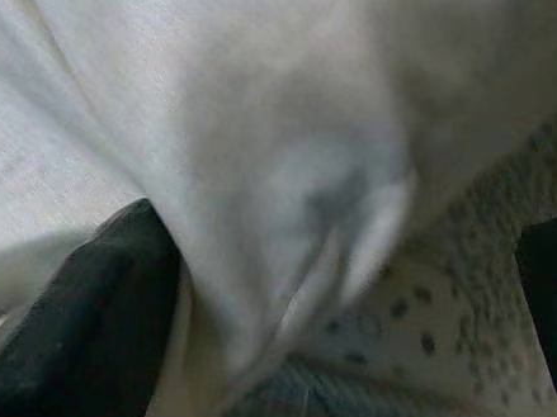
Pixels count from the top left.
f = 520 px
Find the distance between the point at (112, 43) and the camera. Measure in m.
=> Approximately 0.078 m
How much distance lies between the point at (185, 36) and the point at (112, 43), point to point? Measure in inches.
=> Approximately 0.5 in
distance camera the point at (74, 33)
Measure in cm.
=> Approximately 8.1 cm
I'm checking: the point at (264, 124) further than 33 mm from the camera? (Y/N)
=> Y
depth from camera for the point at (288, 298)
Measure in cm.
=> Approximately 8.6 cm
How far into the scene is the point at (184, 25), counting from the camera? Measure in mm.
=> Approximately 73 mm
